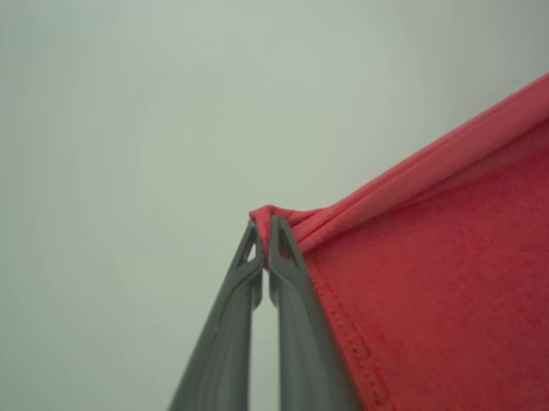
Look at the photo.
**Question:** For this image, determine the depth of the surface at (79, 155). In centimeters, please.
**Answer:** 47.1 centimeters

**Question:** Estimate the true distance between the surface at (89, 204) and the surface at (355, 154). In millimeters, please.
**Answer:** 502 millimeters

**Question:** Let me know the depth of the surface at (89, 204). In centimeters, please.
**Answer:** 45.9 centimeters

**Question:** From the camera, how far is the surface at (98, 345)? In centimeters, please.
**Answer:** 41.3 centimeters

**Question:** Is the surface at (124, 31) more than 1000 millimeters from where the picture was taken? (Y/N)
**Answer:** N

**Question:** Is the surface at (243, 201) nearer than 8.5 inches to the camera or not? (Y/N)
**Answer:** N

